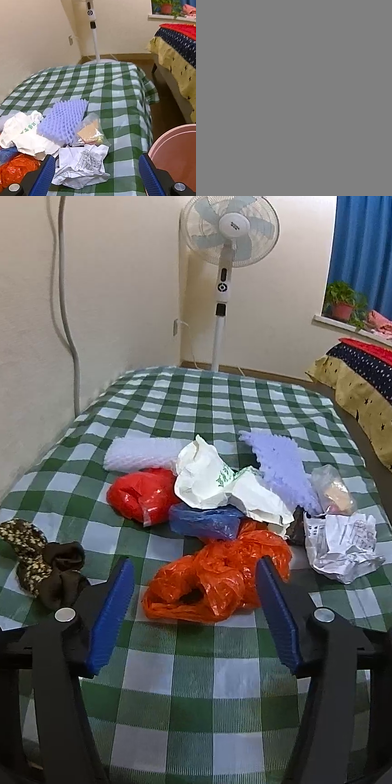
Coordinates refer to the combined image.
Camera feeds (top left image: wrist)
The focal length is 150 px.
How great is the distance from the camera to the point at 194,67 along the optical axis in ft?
1.520

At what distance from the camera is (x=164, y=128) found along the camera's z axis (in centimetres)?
75.3

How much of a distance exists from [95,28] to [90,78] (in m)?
0.945

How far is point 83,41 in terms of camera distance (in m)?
1.565

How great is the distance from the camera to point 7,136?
25.2cm

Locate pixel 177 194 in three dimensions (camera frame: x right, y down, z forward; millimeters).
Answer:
(41, 47, 59)

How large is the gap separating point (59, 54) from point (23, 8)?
1.638 ft

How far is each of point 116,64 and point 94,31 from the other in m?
0.870

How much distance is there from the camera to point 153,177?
0.254ft

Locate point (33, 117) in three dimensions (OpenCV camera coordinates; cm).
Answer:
(-15.3, 4.4, 34.1)

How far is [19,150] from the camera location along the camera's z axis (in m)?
0.224

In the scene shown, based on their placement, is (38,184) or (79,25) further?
(79,25)

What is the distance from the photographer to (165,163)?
1.015 feet

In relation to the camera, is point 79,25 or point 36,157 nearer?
point 36,157

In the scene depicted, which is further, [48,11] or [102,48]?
[102,48]

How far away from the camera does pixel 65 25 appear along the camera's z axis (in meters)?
1.193

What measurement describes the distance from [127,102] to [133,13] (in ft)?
4.413

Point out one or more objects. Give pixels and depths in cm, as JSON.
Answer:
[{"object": "crumpled paper", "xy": [83, 165], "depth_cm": 20.4}]
